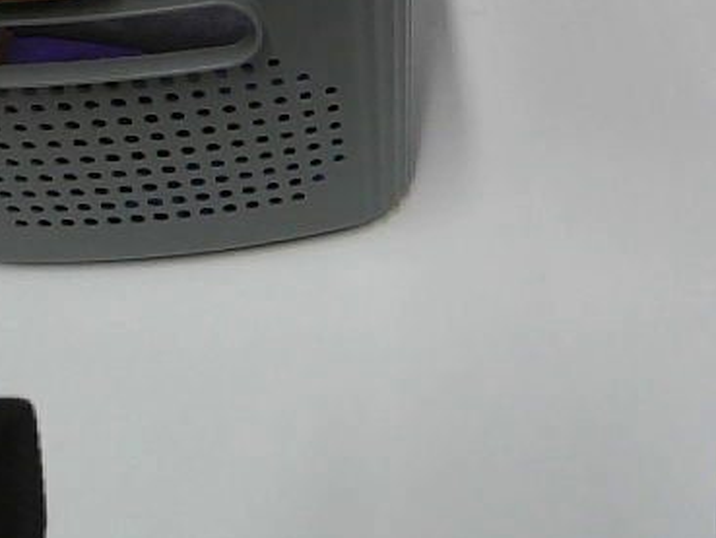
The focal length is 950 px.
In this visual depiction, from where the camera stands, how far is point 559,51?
50.7 centimetres

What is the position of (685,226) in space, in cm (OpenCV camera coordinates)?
(14.9, -1.9, 43.2)

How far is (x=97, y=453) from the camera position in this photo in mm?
394

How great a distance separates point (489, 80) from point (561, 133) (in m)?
0.052

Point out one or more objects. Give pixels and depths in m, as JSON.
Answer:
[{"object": "grey basket", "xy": [160, 158], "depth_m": 0.385}]

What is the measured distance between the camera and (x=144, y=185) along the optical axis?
1.307 ft

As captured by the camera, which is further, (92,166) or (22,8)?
(92,166)

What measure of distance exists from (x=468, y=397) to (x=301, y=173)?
11.5cm

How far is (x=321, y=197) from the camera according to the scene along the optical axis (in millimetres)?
418

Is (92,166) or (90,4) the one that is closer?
(90,4)

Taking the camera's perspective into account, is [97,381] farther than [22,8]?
Yes

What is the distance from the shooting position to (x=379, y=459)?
14.99 inches

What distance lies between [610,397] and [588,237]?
0.264 ft

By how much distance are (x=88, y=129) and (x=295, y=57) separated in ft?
0.287

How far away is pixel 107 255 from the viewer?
44.0 centimetres

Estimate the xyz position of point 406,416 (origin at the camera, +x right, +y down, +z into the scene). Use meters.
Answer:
(0.020, 0.059, 0.390)

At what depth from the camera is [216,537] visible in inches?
14.53

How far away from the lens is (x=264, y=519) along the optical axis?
0.371 m
